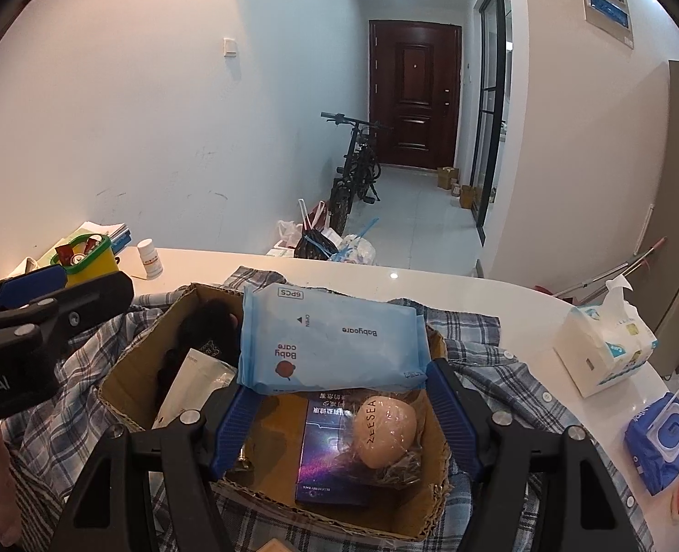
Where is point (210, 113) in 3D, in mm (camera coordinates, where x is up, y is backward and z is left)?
(653, -908, 516)

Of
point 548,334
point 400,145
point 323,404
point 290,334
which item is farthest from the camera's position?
point 400,145

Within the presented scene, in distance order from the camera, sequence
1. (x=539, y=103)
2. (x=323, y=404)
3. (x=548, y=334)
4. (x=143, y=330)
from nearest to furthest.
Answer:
(x=323, y=404) < (x=143, y=330) < (x=548, y=334) < (x=539, y=103)

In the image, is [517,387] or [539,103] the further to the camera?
[539,103]

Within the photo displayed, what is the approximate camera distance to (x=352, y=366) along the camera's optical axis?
99 millimetres

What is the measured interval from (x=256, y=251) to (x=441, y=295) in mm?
1268

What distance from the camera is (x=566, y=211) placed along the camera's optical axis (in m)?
1.031

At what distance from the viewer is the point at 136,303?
0.945 feet

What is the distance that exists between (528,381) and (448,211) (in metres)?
2.499

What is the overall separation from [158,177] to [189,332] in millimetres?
829

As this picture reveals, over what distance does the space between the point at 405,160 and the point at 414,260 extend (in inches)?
95.20

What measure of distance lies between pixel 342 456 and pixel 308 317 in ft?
0.383

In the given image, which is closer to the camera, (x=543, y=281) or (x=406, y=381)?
(x=406, y=381)

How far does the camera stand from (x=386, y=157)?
12.117 ft

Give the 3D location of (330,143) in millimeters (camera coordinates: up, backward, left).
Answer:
(1151, -2264, 84)

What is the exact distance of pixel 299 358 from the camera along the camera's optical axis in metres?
0.094

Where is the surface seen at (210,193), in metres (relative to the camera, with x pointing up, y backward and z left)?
(0.345, -1.043, 0.529)

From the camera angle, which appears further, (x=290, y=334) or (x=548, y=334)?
(x=548, y=334)

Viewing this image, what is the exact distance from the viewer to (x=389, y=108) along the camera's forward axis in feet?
10.768

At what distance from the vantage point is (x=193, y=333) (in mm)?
202

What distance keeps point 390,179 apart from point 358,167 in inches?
49.35

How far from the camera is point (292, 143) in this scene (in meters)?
1.636

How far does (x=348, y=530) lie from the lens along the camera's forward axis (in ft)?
0.260
